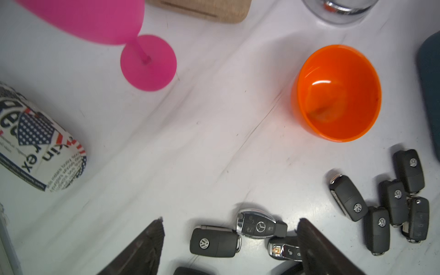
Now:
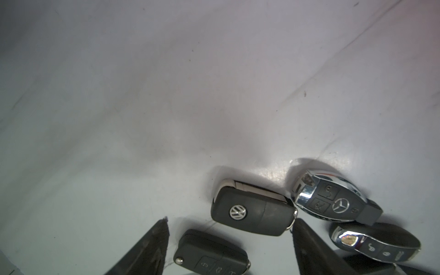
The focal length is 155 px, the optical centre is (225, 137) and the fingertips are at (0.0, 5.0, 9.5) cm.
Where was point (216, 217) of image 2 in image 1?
[193, 250]
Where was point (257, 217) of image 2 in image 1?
[215, 244]
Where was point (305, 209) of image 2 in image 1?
[243, 234]
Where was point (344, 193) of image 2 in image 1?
[260, 219]
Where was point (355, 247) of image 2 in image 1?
[282, 255]
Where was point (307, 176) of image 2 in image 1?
[239, 213]
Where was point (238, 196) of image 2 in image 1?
[202, 232]
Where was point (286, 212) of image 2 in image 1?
[232, 238]
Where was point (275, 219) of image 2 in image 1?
[227, 244]
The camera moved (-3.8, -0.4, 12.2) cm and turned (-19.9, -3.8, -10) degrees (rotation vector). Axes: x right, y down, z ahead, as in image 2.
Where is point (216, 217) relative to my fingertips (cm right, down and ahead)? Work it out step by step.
Same point in image 1: (193, 250)
Lens distortion: small, but non-square pixels can throw off triangulation
Depth ≈ 11.7 cm
Right of the camera ≈ -0.7 cm
Down from the camera ≈ 5.7 cm
From the fingertips = (right, down, depth) - fingertips = (-0.7, 5.7, 11.7) - (0.0, 5.0, 9.5) = (-0.7, 0.7, 2.2) cm
Between the fingers? no
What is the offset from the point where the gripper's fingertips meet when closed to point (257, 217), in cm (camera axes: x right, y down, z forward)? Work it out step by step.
Same point in image 1: (215, 244)
Lens distortion: small
Without the rotation = (215, 244) rotated by (19.9, 3.8, 10) degrees = (215, 176)
Disparity in x = 215 - 257 = -42 px
Pixels from centre = 215 - 225 = -10 px
Depth = (focal length × move right - pixels from centre × move ahead) / disparity = (155 × (-3.8) - (-10) × 12.2) / (-42) = (-589 - (-122)) / (-42) = -467 / (-42) = 11.1 cm
Right of the camera ≈ 2.2 cm
Down from the camera ≈ 5.4 cm
From the fingertips = (right, down, depth) - fingertips = (2.2, 5.4, 11.1) - (0.0, 5.0, 9.5) = (2.2, 0.4, 1.6) cm
Between the fingers? maybe
